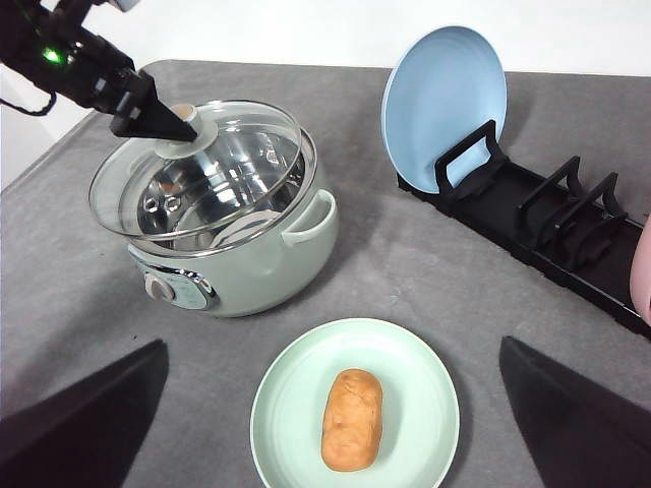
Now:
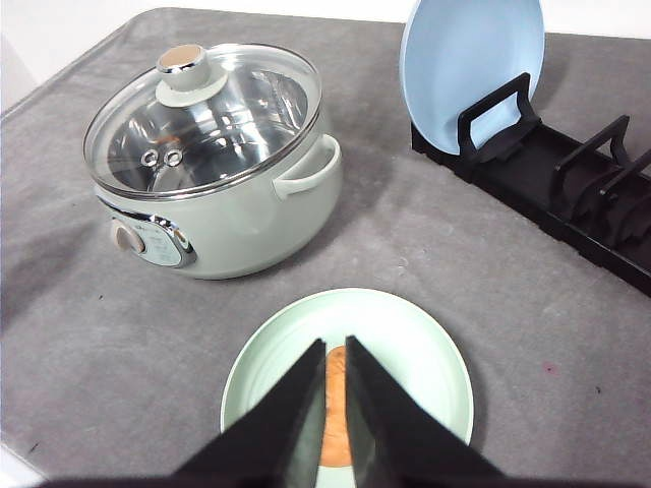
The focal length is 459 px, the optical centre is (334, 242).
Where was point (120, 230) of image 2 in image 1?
[154, 282]
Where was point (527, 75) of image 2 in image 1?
[493, 122]
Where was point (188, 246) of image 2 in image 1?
[211, 290]
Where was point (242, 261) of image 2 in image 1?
[258, 301]
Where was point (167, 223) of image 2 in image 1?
[194, 274]
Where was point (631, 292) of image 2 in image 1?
[589, 307]
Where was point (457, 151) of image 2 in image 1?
[436, 190]
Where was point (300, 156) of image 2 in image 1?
[302, 210]
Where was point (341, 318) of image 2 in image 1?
[346, 345]
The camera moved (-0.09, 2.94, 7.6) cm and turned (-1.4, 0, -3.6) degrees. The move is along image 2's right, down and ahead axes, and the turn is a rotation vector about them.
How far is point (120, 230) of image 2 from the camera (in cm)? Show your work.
In image 1: (154, 282)
Lens distortion: small
Corrected for the turn = (154, 282) rotated by (1.4, 0, 3.6) degrees = (152, 259)
Shift in x = 152 - 120 = 32 px
Pixels from centre = 152 - 334 = -182 px
Depth = (focal length * move right - pixels from centre * move ahead) / shift = (459 * (-0.09) - (-182) * 7.6) / 32 = (-41.31 - (-1383.2)) / 32 = 1341.89 / 32 = 41.9 cm
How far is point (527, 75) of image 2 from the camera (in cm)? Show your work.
In image 1: (493, 122)
Lens distortion: small
Corrected for the turn = (493, 122) rotated by (1.4, 0, 3.6) degrees = (502, 120)
Shift in y = 120 - 75 = 45 px
Pixels from centre = 120 - 242 = -122 px
Depth = (focal length * move down - pixels from centre * move ahead) / shift = (459 * 2.94 - (-122) * 7.6) / 45 = (1349.46 - (-927.2)) / 45 = 2276.66 / 45 = 50.6 cm
